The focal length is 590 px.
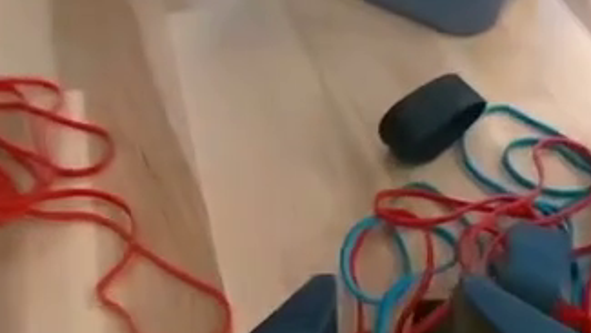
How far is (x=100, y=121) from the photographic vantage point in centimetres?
27.4

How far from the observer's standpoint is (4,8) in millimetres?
324

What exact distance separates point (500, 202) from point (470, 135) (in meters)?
0.042

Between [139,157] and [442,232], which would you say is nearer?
[442,232]

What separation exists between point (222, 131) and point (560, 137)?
0.154m

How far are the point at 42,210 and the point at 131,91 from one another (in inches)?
2.90

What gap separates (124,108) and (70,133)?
0.086 feet

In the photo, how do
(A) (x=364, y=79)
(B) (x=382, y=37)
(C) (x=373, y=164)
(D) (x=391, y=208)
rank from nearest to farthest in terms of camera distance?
(D) (x=391, y=208) → (C) (x=373, y=164) → (A) (x=364, y=79) → (B) (x=382, y=37)

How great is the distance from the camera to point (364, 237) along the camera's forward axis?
0.762 ft

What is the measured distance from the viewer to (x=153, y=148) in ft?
0.865

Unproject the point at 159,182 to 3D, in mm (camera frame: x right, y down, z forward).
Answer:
(-56, 7, 251)

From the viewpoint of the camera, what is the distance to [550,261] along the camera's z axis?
7.70 inches

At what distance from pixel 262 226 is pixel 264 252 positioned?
0.012 m

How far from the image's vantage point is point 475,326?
0.278 ft

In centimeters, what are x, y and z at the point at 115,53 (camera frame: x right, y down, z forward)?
(-8.8, -5.5, 30.2)

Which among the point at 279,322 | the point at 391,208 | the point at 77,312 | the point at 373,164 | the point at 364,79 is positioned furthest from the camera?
the point at 364,79

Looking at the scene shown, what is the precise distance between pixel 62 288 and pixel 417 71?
189 millimetres

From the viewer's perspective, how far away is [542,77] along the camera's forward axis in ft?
0.966

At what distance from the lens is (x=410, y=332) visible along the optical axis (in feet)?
0.654

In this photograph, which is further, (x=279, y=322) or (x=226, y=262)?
(x=226, y=262)

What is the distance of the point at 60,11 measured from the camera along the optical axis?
12.74 inches

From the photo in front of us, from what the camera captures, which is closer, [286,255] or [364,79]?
[286,255]

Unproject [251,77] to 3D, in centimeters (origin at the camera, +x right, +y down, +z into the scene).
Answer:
(-2.0, -4.3, 29.3)
